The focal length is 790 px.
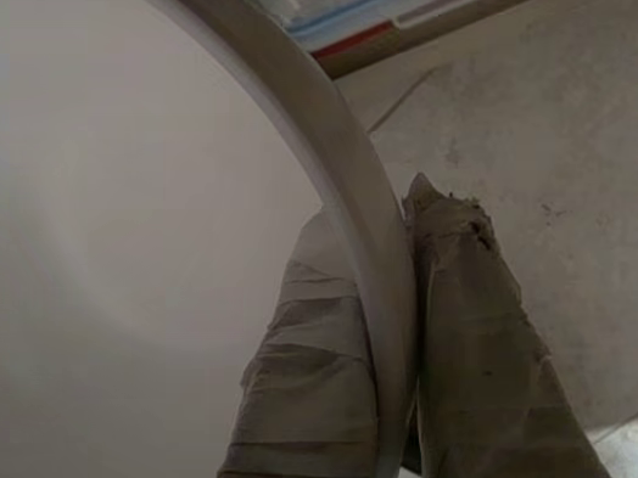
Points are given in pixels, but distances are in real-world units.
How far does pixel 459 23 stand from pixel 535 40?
0.096m

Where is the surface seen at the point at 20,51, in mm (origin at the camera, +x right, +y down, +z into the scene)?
(-45, -28, 119)

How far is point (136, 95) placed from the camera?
0.416ft

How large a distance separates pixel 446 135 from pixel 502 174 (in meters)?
0.057

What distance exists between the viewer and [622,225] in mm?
627

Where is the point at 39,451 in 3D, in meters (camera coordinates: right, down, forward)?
(-0.051, 0.039, 0.141)

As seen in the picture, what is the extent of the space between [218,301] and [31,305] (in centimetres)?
3.4

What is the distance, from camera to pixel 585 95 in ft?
2.015

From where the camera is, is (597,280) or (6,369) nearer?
(6,369)

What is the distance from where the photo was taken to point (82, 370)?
0.145 meters

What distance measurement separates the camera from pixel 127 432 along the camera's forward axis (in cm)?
14.4

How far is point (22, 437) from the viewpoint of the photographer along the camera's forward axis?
141 millimetres

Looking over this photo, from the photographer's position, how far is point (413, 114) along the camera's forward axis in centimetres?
66.0

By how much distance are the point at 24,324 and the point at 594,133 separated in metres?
0.555

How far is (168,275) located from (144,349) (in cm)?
1.5

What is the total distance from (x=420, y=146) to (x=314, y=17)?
12.11 inches

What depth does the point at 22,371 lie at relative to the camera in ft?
0.470

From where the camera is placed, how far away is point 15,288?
0.144 metres

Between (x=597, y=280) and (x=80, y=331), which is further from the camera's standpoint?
(x=597, y=280)

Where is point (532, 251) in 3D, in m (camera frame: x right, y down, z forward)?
(0.179, 0.011, 0.655)
